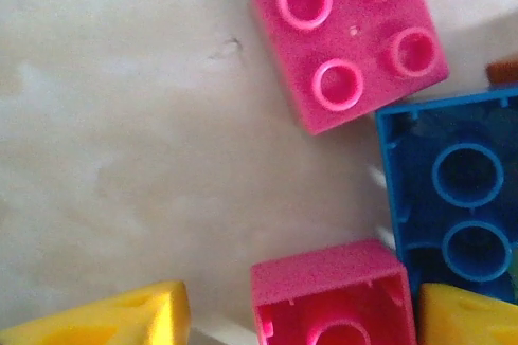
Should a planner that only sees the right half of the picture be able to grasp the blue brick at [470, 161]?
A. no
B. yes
B. yes
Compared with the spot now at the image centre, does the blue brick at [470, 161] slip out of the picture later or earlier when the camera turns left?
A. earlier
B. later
A. earlier
